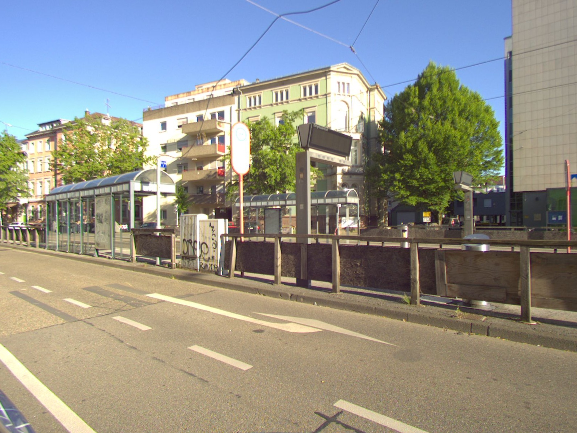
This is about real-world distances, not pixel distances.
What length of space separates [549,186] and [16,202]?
7129 cm

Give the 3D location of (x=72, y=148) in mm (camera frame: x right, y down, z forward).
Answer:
(-26362, -8126, 43203)

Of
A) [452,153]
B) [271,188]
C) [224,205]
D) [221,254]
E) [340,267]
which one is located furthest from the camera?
[224,205]

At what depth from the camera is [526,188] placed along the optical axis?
111 feet

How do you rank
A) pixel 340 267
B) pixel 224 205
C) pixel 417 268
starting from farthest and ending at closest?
pixel 224 205, pixel 340 267, pixel 417 268

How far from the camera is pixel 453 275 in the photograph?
5.23 m

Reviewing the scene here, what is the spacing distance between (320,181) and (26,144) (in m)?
64.5

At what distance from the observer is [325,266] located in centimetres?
673

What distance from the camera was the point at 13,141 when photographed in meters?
56.4

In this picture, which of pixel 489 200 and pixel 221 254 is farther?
pixel 489 200

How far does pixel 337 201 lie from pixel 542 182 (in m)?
24.8

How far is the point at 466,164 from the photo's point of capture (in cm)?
2956

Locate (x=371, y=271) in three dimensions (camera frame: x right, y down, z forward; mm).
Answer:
(1394, 902, 6103)

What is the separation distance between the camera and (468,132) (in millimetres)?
28683

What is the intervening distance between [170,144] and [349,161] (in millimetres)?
41032

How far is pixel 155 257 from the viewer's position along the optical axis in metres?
10.4

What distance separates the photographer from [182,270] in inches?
372

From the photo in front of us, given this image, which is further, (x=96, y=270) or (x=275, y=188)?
(x=275, y=188)

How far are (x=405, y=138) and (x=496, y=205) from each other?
4305 centimetres

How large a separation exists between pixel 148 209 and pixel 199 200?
997cm

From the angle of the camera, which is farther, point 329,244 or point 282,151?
point 282,151

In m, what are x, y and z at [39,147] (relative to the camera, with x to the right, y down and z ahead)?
(-41.25, -11.21, 58.43)

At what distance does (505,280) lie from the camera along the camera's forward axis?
485cm
